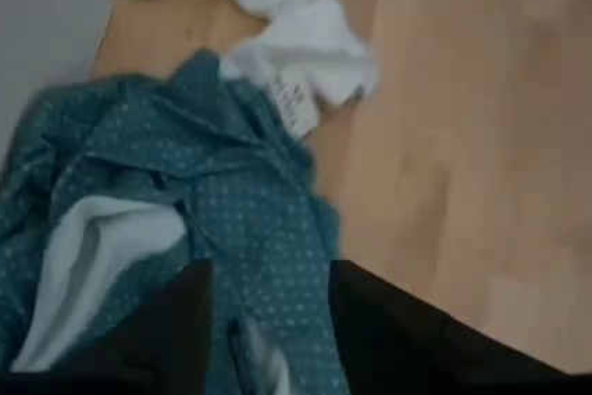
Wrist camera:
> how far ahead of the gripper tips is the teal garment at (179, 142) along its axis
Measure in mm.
154 millimeters.
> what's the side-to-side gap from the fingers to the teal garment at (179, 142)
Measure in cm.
Left 4.0 centimeters.
